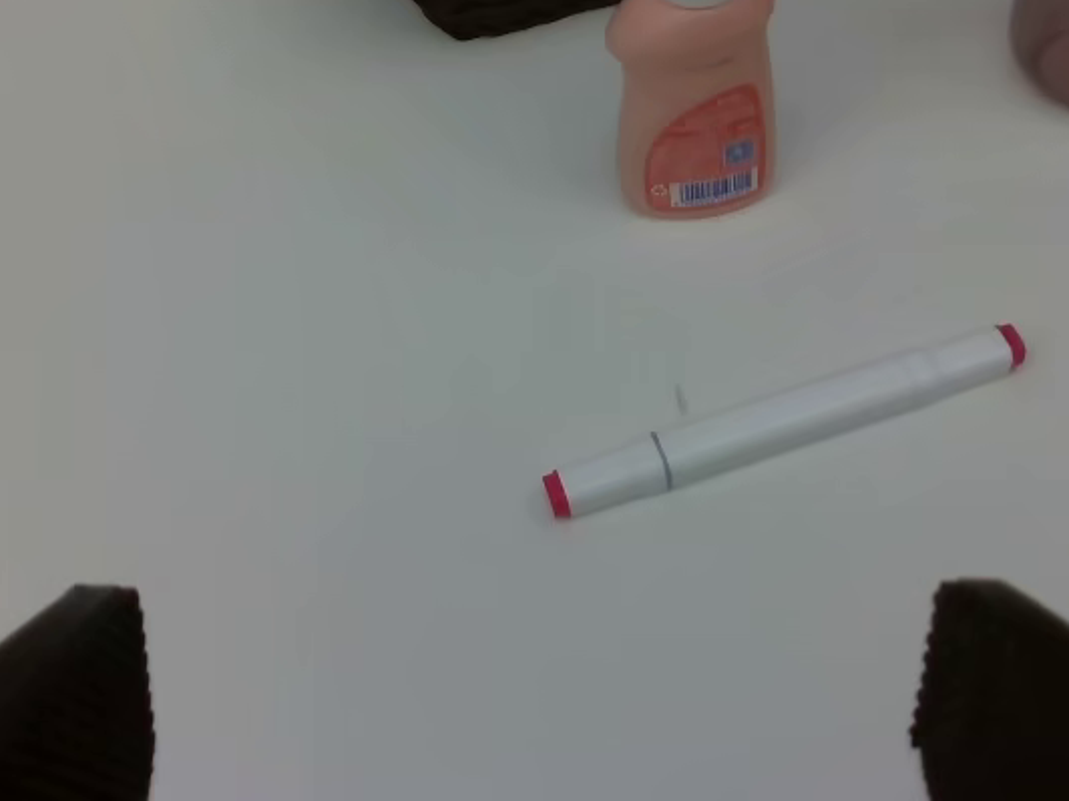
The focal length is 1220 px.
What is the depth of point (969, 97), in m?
0.461
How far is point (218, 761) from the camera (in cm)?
35.3
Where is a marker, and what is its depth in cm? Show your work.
Position in the image: (782, 424)
Opposite edges: (548, 499), (1023, 341)
Size in the image = √((1023 - 548)² + (499 - 341)²) = 501 px
Real size ≈ 15.6 cm
Distance from the camera = focal length × real size / size in the image = 1220 × 15.6 / 501 = 38.0 cm
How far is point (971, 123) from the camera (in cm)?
45.3
